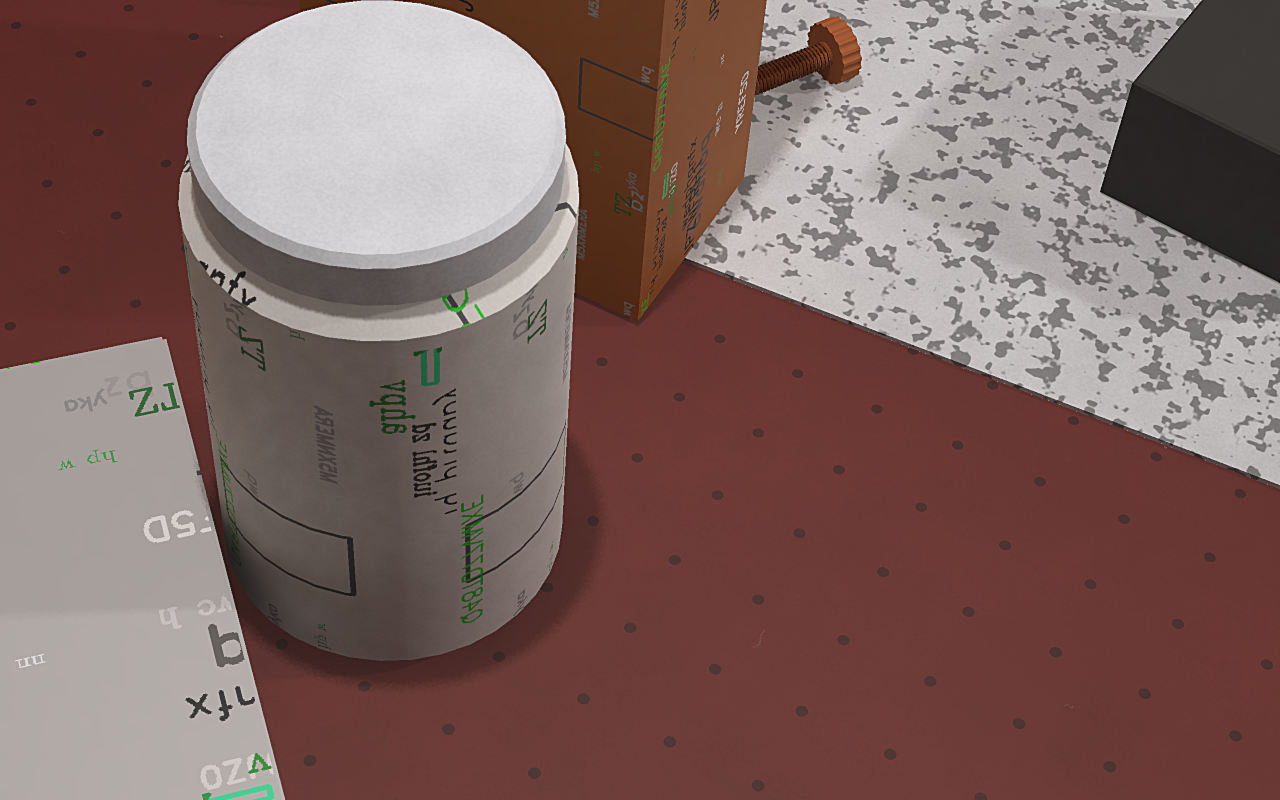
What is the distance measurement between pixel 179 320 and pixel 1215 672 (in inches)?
11.27

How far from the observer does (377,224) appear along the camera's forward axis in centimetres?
47.2

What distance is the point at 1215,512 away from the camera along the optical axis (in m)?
0.621

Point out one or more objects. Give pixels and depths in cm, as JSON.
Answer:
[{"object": "jar", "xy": [384, 322], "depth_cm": 47.9}]

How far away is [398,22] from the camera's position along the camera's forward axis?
50.8cm

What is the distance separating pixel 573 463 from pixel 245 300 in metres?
0.155

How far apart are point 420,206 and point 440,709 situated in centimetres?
14.8

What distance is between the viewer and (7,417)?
0.579 meters

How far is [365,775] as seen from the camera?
0.559m

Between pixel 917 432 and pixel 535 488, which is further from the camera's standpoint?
pixel 917 432

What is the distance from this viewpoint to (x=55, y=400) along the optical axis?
1.913ft

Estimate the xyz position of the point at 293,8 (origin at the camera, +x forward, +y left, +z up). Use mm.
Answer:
(722, 105, 119)

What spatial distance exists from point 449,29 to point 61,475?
0.151 metres

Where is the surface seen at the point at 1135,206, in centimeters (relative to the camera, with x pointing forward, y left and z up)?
(68.4, -14.3, 5.6)

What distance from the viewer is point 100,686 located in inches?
21.00

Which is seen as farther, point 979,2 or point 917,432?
point 979,2

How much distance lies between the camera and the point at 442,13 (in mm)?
511

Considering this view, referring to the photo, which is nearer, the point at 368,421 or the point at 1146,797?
the point at 368,421
